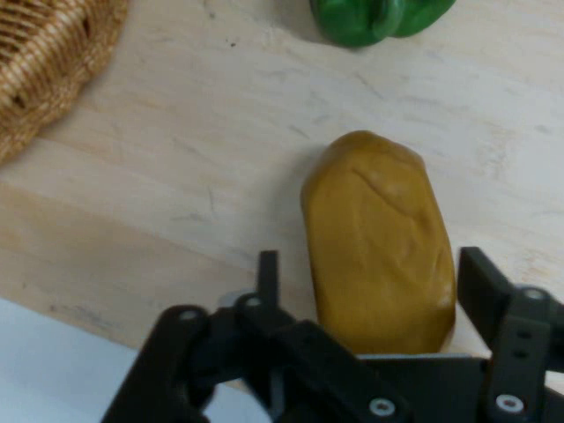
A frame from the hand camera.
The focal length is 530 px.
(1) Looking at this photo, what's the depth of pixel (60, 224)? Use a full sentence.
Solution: The camera sees pixel (60, 224) at a depth of 0.219 meters.
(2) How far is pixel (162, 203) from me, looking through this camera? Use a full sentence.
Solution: Pixel (162, 203) lies at roughly 0.222 meters from the camera.
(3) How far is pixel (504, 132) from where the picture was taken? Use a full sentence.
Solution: The z-distance from the camera to pixel (504, 132) is 0.230 meters.
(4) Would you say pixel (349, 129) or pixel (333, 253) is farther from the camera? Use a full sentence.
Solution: Between pixel (333, 253) and pixel (349, 129), the one that lies farther from the camera is pixel (349, 129).
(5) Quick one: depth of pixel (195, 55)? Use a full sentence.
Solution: From the viewpoint of this photo, pixel (195, 55) is 0.238 meters away.
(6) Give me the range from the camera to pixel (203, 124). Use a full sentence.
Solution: The depth of pixel (203, 124) is 0.230 meters.
